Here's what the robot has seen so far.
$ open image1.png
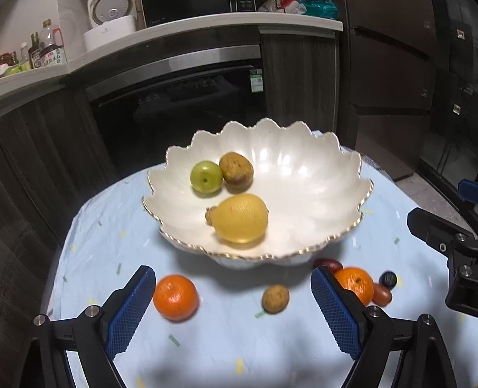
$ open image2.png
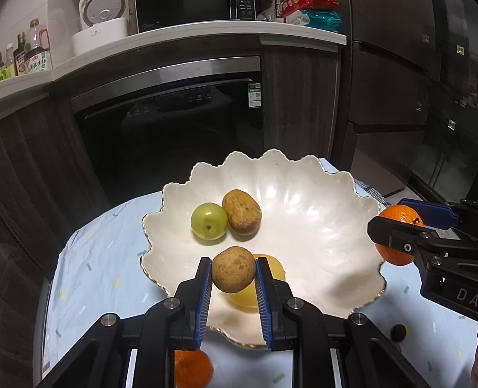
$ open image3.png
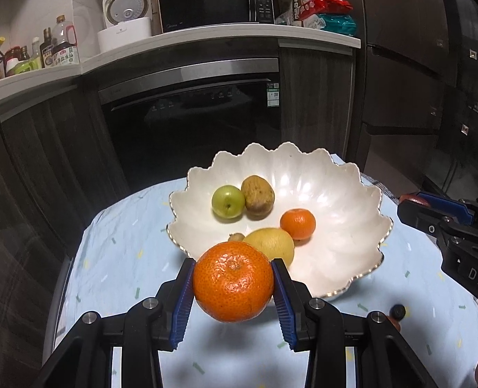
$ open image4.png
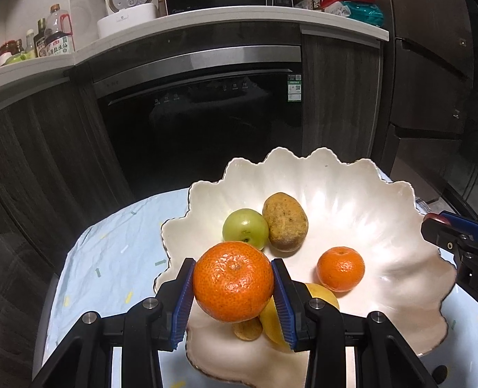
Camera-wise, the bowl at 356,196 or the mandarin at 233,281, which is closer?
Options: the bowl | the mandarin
the mandarin
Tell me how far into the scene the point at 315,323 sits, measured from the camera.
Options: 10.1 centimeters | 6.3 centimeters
6.3 centimeters
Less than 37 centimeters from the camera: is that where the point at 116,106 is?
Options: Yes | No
No
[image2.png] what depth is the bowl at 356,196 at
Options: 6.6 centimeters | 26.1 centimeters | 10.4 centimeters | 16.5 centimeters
26.1 centimeters
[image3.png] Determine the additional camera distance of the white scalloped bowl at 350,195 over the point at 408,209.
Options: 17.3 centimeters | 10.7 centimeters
17.3 centimeters
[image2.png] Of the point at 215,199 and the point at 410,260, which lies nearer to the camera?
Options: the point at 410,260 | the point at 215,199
the point at 410,260
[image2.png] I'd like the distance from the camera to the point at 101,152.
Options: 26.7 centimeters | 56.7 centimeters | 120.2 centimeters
56.7 centimeters
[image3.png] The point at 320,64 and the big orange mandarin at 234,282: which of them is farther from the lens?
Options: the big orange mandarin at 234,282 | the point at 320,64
the point at 320,64
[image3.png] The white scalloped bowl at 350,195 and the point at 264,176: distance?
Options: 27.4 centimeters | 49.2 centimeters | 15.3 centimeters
15.3 centimeters
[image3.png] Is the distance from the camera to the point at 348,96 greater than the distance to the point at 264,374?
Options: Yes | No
Yes
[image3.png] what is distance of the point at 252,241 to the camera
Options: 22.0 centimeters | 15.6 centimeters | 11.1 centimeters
22.0 centimeters
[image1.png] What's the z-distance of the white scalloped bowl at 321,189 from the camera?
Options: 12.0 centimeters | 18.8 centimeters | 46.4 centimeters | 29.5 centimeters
29.5 centimeters
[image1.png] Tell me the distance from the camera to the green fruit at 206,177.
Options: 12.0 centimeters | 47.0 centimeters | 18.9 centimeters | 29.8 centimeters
29.8 centimeters
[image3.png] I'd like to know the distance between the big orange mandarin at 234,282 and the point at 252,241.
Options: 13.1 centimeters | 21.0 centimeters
13.1 centimeters
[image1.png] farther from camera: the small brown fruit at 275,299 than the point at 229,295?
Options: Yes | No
No
